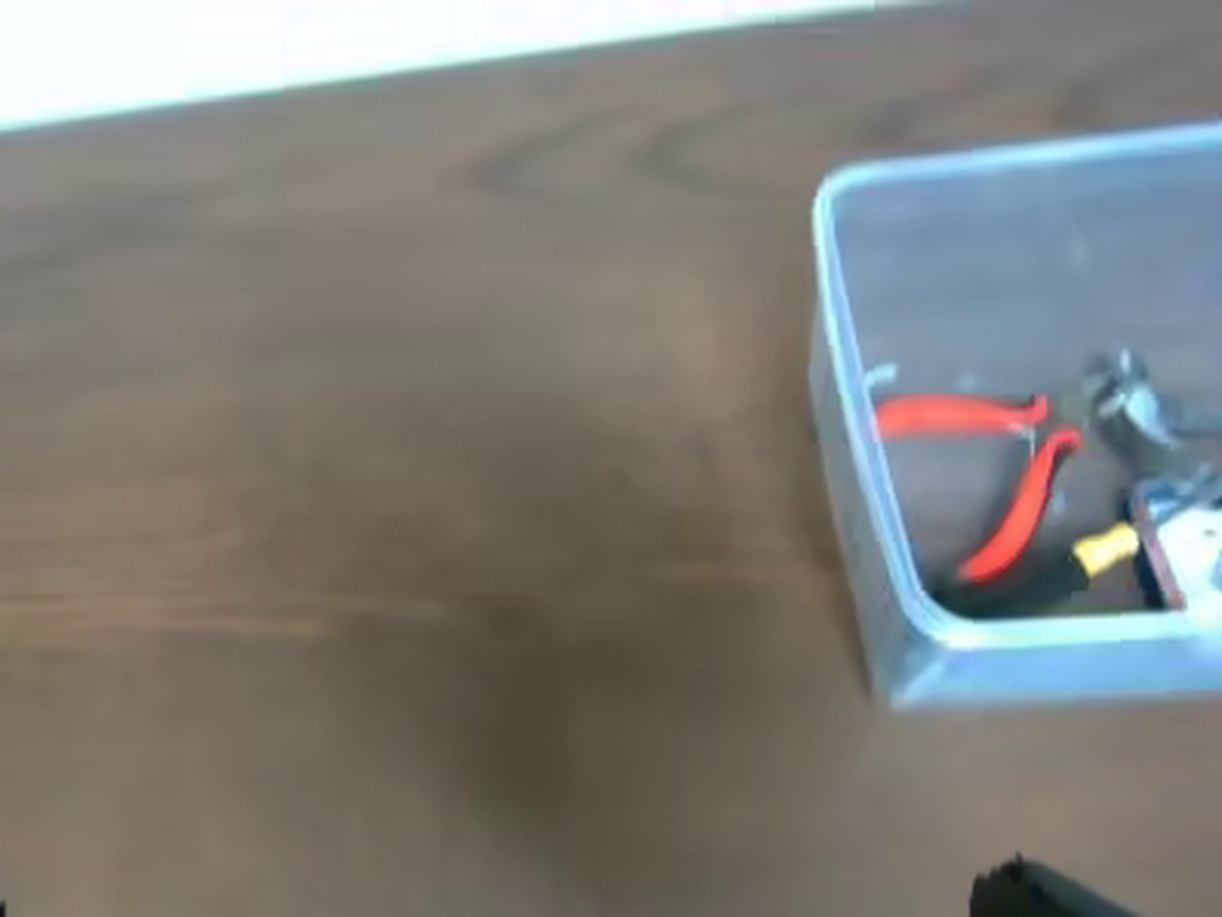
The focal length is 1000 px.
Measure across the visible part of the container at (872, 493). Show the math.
Actual size ≈ 19.9 cm
Opposite edges: (1131, 134), (1161, 694)
Apparent size = √((1161 - 1131)² + (694 - 134)²) = 561 px
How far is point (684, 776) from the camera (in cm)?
36.5
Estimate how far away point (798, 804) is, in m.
0.356
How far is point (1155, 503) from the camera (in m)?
0.380
